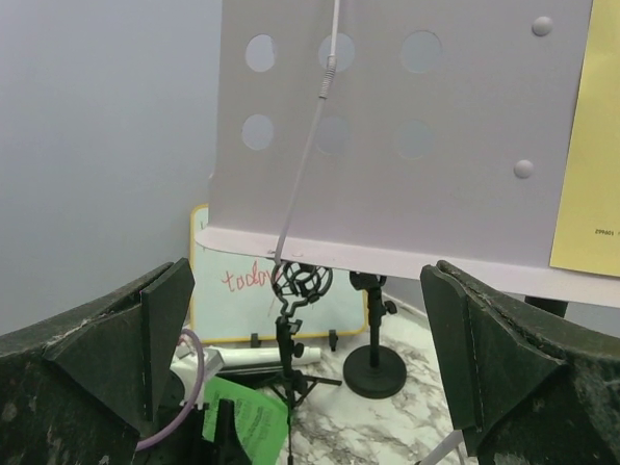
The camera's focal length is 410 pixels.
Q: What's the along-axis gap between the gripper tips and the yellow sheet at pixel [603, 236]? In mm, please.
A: 30
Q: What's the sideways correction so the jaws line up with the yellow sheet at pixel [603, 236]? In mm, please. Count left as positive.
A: -133
